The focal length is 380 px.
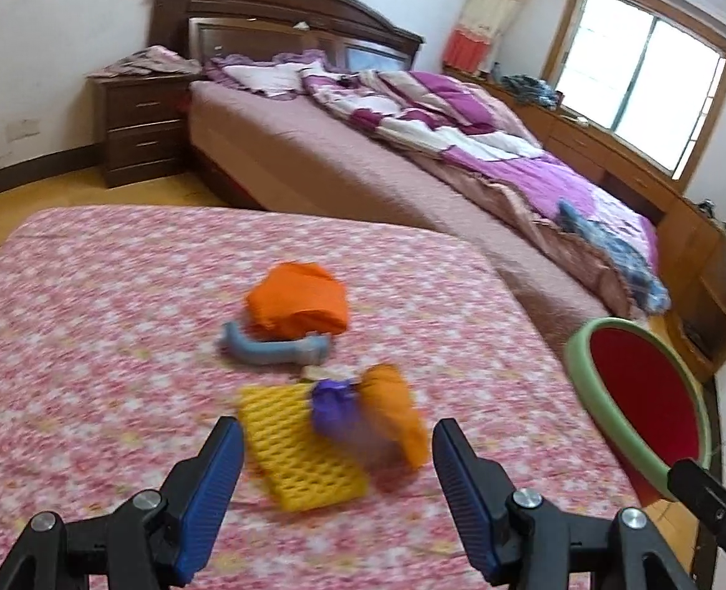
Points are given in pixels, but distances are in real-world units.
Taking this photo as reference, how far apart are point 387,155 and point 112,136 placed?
120.1cm

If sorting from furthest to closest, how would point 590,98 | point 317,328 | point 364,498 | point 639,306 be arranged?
point 590,98, point 639,306, point 317,328, point 364,498

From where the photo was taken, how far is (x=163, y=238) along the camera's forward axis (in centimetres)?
33.8

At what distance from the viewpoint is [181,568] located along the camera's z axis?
5.5 cm

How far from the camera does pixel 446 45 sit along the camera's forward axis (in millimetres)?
2918

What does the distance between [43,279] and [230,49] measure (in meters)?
1.93

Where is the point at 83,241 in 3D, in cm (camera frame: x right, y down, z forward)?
(-27.3, -5.9, 30.3)

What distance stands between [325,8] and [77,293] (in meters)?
2.47

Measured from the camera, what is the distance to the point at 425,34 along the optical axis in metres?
2.69

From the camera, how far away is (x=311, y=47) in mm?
1981

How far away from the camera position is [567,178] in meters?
1.67

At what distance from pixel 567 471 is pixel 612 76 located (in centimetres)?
376.2

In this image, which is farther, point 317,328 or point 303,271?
point 303,271

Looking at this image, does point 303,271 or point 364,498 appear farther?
point 303,271

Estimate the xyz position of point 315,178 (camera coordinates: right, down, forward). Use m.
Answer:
(-0.132, -0.338, 1.067)

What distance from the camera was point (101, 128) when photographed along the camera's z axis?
1312 millimetres

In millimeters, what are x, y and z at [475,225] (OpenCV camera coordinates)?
(267, -168, 877)

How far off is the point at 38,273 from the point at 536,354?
1.588ft

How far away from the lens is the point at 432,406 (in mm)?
269

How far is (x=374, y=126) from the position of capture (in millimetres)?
1245

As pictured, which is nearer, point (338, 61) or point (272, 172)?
point (272, 172)

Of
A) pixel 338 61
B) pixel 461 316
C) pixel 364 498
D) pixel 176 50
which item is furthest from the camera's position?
pixel 338 61

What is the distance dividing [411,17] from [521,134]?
1.57m
